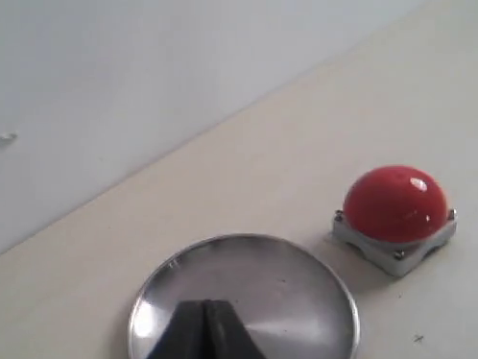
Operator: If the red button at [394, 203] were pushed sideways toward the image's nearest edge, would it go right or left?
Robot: right
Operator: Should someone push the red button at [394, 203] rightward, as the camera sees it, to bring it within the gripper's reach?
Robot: no
